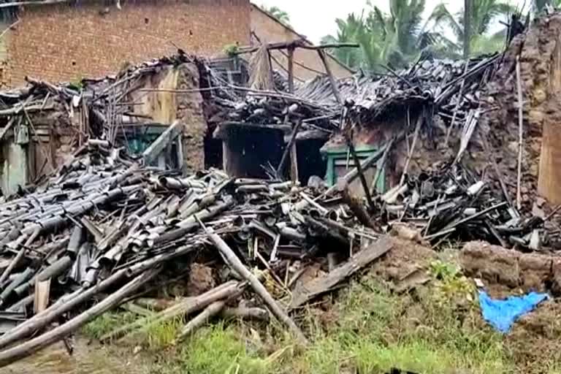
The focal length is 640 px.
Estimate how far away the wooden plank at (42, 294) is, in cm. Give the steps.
Edge pixels: (43, 280), (40, 312)
Real size ≈ 31.1 cm
Size in the image = √((43 − 40)² + (312 − 280)²) = 32 px
Distance = focal length × real size ÷ size in the image = 640 × 31.1 ÷ 32 = 622.0 cm
